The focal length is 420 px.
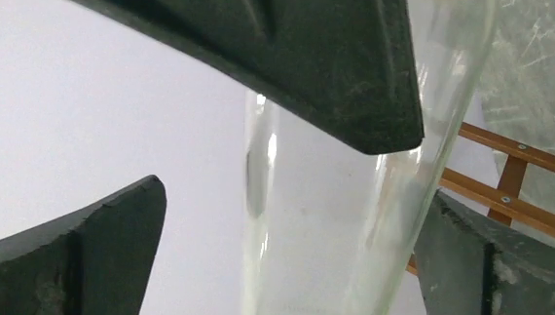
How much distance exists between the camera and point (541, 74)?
0.50 meters

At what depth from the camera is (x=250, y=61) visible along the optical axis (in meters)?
0.08

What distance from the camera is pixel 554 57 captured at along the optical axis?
0.48 m

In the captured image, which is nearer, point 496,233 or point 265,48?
point 265,48

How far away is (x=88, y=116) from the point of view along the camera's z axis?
0.58 meters

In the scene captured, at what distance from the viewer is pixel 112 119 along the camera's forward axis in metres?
0.58

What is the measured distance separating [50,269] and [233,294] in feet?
1.55

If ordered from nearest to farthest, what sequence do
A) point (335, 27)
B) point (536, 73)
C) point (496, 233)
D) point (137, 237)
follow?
point (335, 27) < point (496, 233) < point (137, 237) < point (536, 73)

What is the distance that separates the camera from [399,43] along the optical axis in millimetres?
71

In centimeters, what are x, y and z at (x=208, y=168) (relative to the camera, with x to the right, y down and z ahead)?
(-9.1, 1.4, 57.4)

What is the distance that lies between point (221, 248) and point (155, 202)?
41.7 centimetres

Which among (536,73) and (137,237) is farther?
(536,73)

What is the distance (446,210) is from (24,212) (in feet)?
1.90

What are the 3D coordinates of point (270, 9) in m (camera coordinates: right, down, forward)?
(-0.001, -0.025, 0.070)

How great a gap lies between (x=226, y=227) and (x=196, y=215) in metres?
0.04

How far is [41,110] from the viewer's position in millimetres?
577

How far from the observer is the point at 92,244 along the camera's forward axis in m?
0.10

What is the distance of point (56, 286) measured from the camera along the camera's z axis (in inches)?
3.39

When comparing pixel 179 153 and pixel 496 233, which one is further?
pixel 179 153

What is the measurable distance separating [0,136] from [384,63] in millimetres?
625

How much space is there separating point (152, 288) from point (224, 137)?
21.1cm

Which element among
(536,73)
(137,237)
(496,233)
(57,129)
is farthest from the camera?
(57,129)

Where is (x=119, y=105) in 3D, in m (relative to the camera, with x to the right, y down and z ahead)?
(-0.215, -0.071, 0.585)
